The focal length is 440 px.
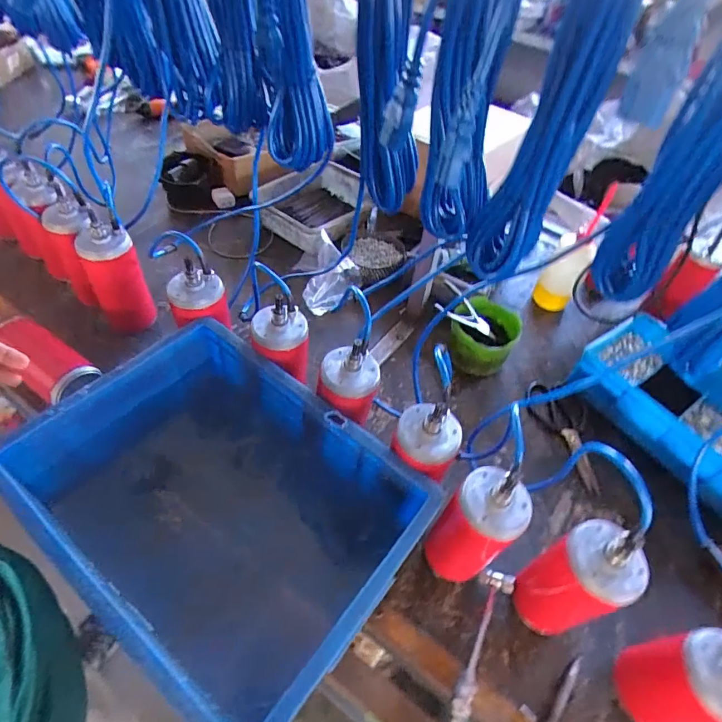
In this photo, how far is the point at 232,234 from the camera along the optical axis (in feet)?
3.354

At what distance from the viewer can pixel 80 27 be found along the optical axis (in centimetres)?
56.9

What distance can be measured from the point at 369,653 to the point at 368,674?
0.022 m

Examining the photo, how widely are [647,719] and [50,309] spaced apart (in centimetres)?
103.4

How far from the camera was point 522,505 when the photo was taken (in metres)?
0.449

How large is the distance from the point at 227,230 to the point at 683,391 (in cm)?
99.1

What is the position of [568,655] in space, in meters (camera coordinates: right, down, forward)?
(0.242, 0.345, 0.513)

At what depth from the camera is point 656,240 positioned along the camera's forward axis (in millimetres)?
382

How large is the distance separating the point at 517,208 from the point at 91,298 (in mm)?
665

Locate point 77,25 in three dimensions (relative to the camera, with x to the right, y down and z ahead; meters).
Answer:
(-0.368, -0.435, 0.570)

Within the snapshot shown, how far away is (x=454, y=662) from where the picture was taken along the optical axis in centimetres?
50.5

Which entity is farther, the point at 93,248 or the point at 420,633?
the point at 93,248

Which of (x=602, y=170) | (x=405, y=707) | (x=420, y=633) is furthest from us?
(x=602, y=170)

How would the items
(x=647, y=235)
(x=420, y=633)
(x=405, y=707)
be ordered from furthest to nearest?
(x=420, y=633), (x=405, y=707), (x=647, y=235)

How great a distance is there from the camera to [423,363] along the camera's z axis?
2.622 ft

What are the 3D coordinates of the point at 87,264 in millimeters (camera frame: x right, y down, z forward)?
(-423, -149, 679)

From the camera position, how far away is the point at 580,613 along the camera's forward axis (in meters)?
0.474

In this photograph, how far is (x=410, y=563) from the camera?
0.562 metres

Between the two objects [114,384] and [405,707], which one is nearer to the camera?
[405,707]

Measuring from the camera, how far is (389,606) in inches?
20.83

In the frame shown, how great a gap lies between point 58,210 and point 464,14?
24.68 inches

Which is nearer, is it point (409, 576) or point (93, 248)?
point (409, 576)

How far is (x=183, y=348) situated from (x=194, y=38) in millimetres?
367
